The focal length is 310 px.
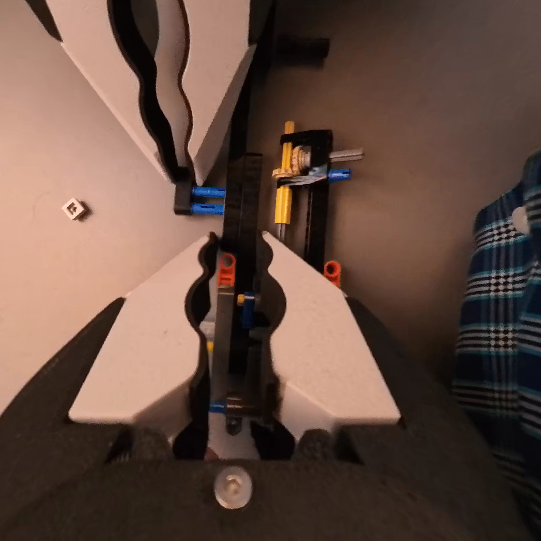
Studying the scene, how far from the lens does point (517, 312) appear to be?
116 mm

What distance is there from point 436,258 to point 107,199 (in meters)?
0.163

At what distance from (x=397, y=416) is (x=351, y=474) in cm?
1.9

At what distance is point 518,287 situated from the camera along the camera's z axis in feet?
0.385

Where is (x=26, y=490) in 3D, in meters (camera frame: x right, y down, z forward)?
(-0.041, 0.036, 0.048)

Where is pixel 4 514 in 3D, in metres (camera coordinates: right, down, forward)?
(-0.042, 0.038, 0.045)

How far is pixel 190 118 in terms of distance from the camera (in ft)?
0.382

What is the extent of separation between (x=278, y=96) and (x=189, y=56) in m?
0.066

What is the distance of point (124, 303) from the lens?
8.8 centimetres

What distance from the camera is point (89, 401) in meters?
0.062

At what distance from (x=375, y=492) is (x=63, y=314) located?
156 millimetres

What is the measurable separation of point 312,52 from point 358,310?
131 mm

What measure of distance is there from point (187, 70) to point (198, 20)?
14 mm

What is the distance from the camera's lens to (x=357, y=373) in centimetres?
7.4

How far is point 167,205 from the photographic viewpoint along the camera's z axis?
0.152 meters

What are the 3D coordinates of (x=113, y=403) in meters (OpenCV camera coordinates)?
(-0.033, 0.027, 0.062)

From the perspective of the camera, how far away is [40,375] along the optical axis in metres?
0.065

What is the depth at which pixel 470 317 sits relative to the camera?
130 millimetres
